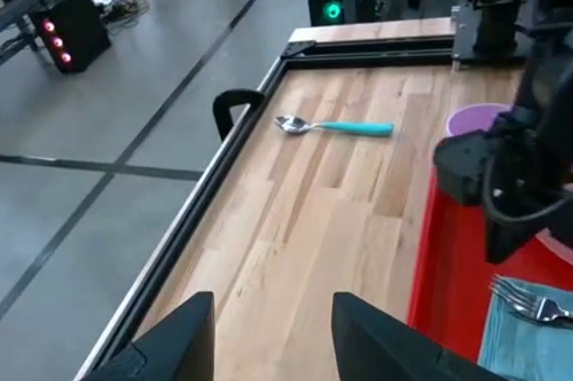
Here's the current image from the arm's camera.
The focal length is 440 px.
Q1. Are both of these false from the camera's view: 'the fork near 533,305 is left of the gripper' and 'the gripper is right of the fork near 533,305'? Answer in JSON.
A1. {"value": "yes"}

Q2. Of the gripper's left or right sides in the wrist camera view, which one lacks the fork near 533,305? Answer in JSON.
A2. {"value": "left"}

